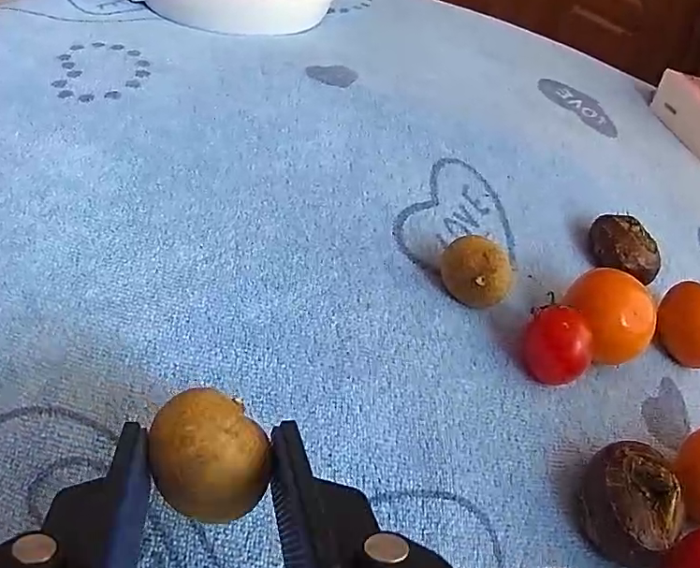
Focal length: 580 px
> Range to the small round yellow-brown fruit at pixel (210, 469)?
Roughly 4.1 inches.
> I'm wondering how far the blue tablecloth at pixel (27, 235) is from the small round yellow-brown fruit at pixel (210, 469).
4.8 inches or so.
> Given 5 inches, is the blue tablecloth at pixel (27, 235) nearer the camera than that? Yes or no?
no
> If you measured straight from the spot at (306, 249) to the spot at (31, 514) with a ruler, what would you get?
I get 5.2 inches.
